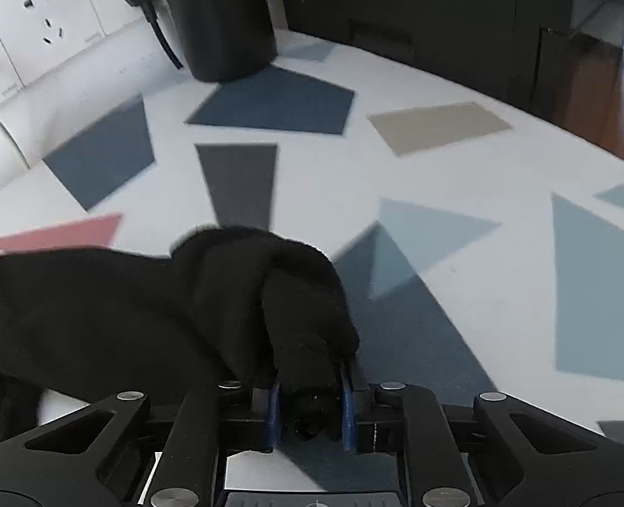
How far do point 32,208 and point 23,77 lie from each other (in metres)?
0.118

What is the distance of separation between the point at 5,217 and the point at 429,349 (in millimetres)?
325

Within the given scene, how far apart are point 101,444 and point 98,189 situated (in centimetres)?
27.5

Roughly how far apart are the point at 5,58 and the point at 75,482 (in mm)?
376

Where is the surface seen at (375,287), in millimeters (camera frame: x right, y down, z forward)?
(30, 16, 218)

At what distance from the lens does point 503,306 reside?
0.655 feet

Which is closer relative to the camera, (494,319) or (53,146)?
(494,319)

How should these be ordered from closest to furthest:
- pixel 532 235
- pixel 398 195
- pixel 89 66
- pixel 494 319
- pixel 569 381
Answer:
pixel 569 381 < pixel 494 319 < pixel 532 235 < pixel 398 195 < pixel 89 66

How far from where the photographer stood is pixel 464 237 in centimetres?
22.9

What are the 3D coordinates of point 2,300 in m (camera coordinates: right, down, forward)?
(-0.185, 0.028, 0.229)

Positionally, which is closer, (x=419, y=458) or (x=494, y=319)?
(x=419, y=458)

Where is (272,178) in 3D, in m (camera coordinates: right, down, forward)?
(-0.024, -0.046, 0.280)

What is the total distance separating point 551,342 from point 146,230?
0.231 m

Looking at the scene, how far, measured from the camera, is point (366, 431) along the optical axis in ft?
0.300

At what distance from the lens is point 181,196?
28.4 centimetres

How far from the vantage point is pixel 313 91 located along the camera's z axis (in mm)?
341

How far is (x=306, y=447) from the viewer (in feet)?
0.569

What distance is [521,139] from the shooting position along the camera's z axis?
0.894 feet

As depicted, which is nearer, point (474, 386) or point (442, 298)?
point (474, 386)

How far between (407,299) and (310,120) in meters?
0.161

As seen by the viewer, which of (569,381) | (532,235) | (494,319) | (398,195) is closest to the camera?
(569,381)

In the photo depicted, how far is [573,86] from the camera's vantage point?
0.308 meters

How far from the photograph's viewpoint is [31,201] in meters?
0.314
